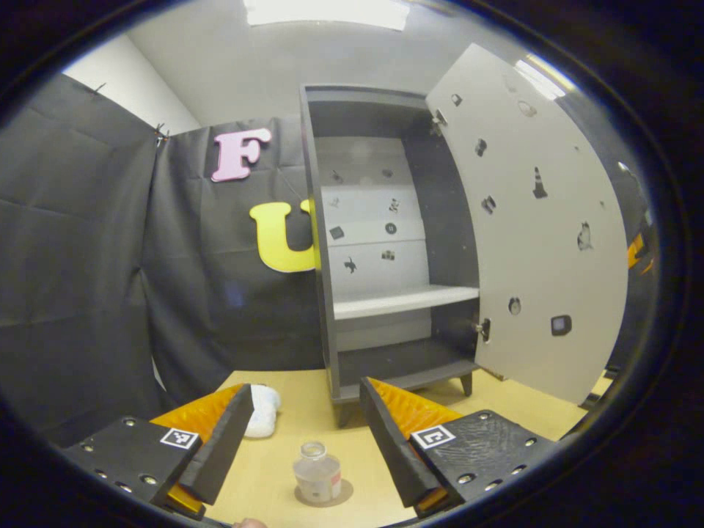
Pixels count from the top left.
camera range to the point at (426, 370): 49.2 cm
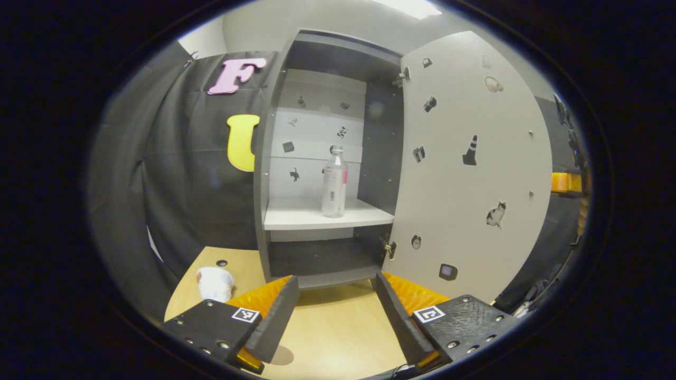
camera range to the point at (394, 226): 45.7 cm
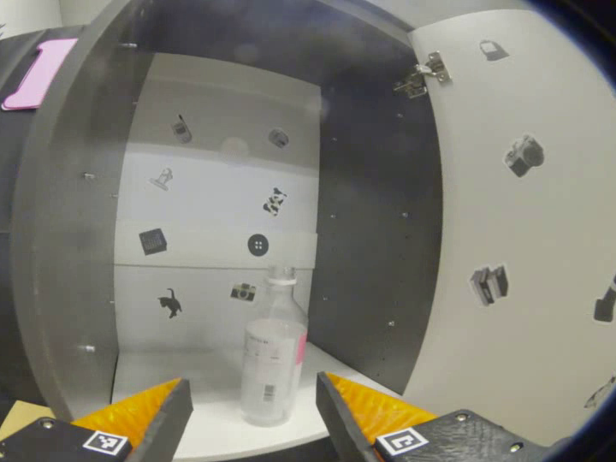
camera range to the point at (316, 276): 52.9 cm
